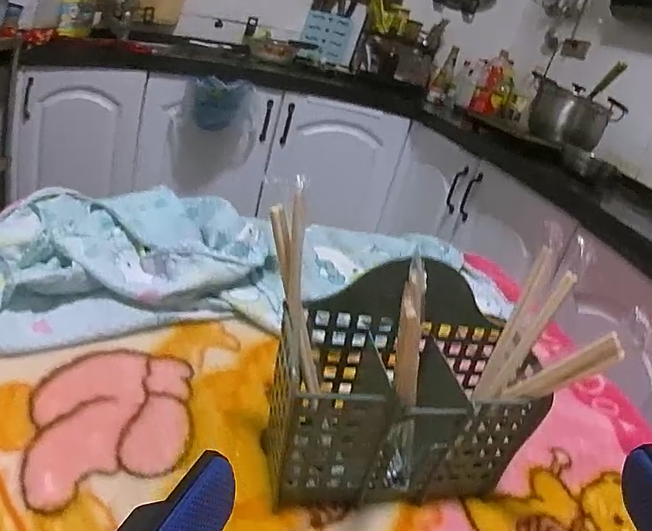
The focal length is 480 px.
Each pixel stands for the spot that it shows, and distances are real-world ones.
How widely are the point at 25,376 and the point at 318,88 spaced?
120.8 centimetres

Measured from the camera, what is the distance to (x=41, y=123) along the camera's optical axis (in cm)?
120.8

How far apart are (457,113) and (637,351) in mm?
1122

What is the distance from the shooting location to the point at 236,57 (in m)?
1.437

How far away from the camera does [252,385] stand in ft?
1.303

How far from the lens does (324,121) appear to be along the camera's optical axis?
4.612ft

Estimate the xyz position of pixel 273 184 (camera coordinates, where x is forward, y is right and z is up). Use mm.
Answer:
(1475, -168, 252)

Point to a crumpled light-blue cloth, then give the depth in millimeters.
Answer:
(97, 262), 448 millimeters

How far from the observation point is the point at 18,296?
1.302 feet

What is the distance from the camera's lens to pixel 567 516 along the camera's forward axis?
0.316m

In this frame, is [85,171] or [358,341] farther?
[85,171]

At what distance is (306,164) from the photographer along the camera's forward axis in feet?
4.792

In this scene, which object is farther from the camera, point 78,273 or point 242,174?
point 242,174

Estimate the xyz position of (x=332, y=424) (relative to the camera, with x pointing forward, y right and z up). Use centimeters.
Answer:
(26.3, 0.2, -9.0)

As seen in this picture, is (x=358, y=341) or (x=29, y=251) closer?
(x=358, y=341)

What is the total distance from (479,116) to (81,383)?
1.152 metres

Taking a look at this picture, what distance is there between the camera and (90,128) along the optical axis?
4.128 feet

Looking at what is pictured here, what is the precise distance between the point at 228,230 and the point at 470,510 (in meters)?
0.377
